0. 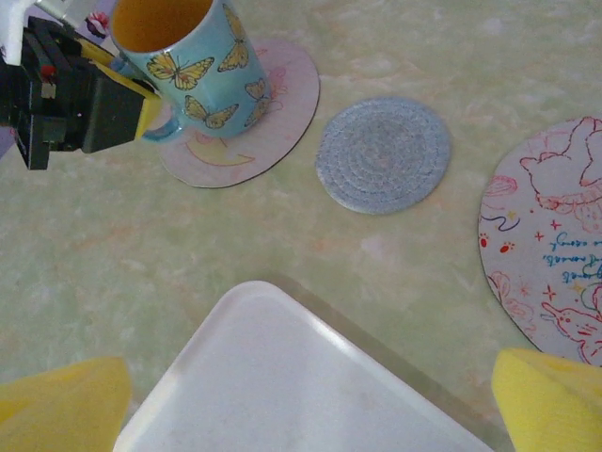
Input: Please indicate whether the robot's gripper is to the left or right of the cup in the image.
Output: Right
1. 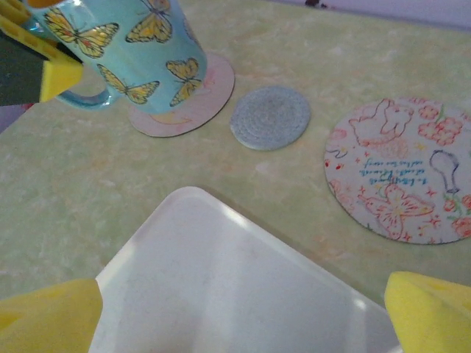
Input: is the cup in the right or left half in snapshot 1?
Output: Left
